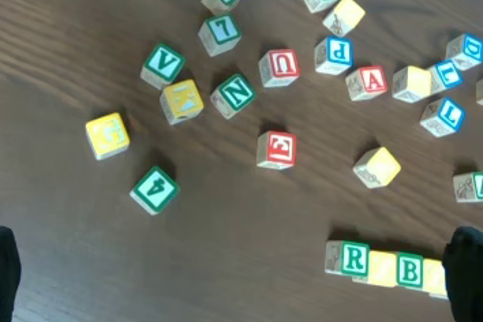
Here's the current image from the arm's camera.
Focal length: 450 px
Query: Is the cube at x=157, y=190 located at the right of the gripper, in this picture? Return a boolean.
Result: False
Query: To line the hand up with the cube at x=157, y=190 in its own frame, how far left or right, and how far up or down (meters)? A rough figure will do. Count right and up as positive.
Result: [-0.06, -0.17]
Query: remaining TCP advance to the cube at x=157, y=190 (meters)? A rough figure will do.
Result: 0.24
